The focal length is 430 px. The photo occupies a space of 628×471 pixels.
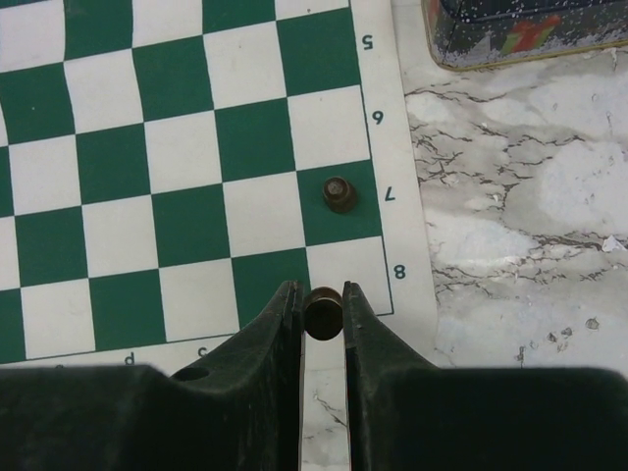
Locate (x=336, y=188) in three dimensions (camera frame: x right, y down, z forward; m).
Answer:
(0.010, -0.020, 0.180)

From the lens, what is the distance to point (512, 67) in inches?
7.80

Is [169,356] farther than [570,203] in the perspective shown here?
Yes

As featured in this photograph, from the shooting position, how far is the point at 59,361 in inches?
8.61

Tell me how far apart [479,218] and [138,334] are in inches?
6.86

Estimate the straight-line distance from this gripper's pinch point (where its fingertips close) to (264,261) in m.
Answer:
0.065

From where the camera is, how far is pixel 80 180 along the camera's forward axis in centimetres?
22.3

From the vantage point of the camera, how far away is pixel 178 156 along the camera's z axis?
21.6 cm

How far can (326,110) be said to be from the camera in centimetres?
20.7

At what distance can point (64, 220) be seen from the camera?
0.223m

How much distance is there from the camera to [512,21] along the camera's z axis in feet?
0.529

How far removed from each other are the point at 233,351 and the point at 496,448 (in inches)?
2.57

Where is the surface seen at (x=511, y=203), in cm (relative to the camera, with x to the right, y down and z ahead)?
(9.3, -1.5, 19.4)

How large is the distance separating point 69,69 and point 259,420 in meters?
0.232

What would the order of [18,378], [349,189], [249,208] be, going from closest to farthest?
1. [18,378]
2. [349,189]
3. [249,208]

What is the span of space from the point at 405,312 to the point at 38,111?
0.213m

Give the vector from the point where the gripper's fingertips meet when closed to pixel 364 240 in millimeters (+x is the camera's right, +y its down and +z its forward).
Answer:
(20, -17, 52)

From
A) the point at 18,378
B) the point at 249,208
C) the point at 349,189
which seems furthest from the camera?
the point at 249,208

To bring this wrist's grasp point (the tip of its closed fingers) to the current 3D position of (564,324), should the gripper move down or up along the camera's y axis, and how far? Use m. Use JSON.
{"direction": "down", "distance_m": 0.021}

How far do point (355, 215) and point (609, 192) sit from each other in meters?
0.119

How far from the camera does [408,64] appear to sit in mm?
205

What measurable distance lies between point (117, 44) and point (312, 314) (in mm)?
178

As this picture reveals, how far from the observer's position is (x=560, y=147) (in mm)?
193

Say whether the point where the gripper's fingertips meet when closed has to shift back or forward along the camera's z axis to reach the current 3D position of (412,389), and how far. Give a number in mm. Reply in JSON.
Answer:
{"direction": "back", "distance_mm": 117}

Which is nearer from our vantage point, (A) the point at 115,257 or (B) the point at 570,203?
(B) the point at 570,203

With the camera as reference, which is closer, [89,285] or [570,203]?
[570,203]

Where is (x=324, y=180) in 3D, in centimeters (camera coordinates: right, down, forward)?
(0.5, -2.7, 20.5)
